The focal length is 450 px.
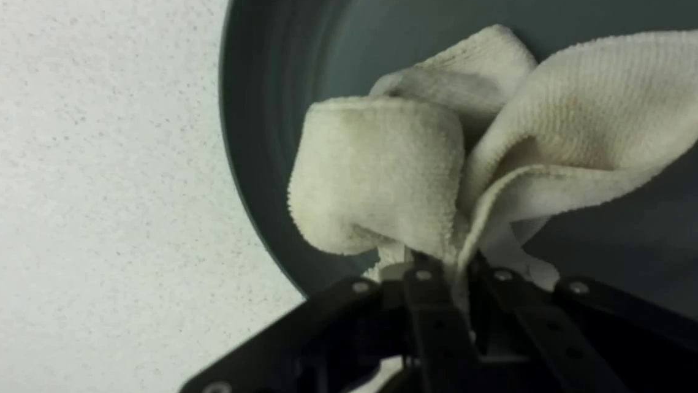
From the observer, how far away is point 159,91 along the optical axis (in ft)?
0.812

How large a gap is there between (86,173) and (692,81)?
0.311m

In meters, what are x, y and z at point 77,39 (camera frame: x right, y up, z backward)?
(-0.149, 0.086, -0.249)

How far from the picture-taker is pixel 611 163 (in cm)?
14.5

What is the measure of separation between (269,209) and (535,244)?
130 millimetres

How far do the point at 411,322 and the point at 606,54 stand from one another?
10.3 centimetres

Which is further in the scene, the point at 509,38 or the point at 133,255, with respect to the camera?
the point at 133,255

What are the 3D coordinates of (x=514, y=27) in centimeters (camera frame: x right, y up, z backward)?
(6.7, 6.9, -18.3)

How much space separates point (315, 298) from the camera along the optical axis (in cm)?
11.6

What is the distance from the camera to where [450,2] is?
0.609 ft

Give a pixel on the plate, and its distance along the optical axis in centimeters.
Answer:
[276,68], 20.4 centimeters

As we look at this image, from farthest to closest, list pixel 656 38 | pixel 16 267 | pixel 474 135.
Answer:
pixel 16 267, pixel 474 135, pixel 656 38

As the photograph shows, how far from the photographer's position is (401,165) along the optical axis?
149 mm

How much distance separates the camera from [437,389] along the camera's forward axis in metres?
0.077

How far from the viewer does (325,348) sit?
0.334ft

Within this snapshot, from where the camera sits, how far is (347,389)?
0.378 ft

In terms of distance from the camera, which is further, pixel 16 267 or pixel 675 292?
pixel 16 267

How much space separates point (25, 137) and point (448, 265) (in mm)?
284
